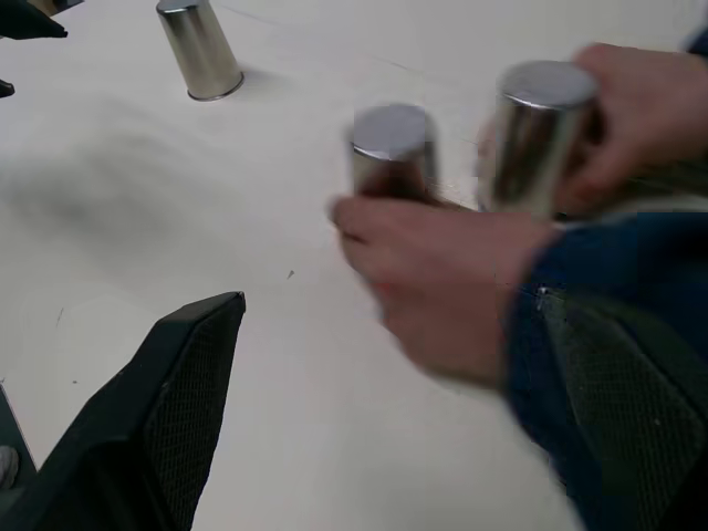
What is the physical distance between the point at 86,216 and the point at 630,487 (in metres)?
0.372

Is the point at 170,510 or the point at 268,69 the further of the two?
the point at 268,69

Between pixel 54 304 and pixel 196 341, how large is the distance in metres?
0.271

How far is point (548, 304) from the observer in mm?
101

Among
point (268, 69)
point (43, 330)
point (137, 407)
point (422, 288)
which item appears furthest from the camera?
point (268, 69)

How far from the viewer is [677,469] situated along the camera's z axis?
6.1 centimetres

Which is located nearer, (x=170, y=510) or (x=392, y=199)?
(x=170, y=510)

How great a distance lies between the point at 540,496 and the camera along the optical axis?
168mm

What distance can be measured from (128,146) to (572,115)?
357 millimetres

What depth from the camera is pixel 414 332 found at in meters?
0.193

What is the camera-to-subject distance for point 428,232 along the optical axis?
18.1 cm

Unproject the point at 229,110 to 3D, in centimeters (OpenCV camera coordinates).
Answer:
(-11.0, -14.4, 40.2)

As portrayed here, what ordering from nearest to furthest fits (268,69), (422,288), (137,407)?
(137,407)
(422,288)
(268,69)

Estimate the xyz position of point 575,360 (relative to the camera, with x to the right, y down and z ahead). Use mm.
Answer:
(47, 19, 89)

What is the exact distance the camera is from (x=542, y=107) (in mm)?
203

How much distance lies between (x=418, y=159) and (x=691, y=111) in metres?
0.137

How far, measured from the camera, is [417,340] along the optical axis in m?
0.193

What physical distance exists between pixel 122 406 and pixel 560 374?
90 mm

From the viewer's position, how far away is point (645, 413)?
0.068 metres

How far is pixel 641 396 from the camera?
0.226 ft

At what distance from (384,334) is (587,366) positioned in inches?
5.98

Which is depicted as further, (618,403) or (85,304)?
(85,304)

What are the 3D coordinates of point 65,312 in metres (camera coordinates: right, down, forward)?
(-0.183, 0.031, 0.280)
